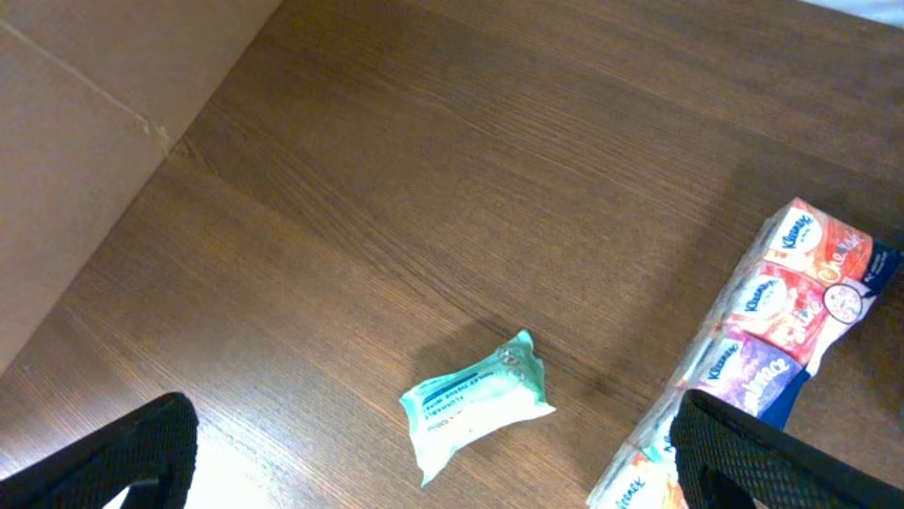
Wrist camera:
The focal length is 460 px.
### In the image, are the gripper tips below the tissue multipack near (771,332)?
Yes.

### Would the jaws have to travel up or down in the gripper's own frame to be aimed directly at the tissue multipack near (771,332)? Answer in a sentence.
Shift down.

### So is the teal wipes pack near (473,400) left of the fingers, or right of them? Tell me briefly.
right

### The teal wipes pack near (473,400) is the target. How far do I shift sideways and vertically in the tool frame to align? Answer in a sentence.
You'd move 1.5 cm right and 17.2 cm down.

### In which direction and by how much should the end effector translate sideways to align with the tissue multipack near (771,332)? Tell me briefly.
About 21.2 cm right, I think.

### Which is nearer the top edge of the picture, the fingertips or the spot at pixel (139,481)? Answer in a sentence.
The fingertips are closer to the top edge than the spot at pixel (139,481).

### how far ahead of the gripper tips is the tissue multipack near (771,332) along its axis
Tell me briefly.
Close to 17.8 cm.

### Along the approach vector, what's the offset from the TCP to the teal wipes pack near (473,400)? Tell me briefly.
18.5 cm from the fingertips.

